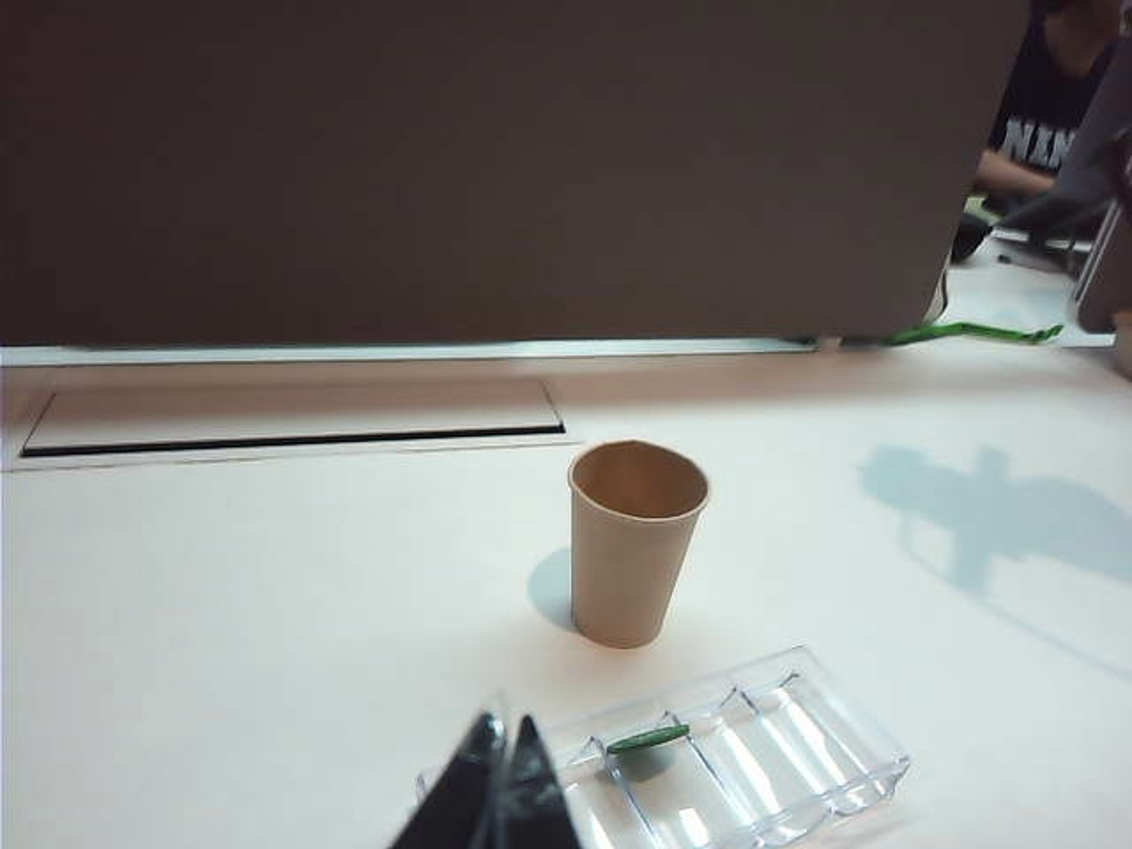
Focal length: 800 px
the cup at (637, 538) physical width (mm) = 59
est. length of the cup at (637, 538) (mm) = 110
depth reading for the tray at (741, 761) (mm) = 371
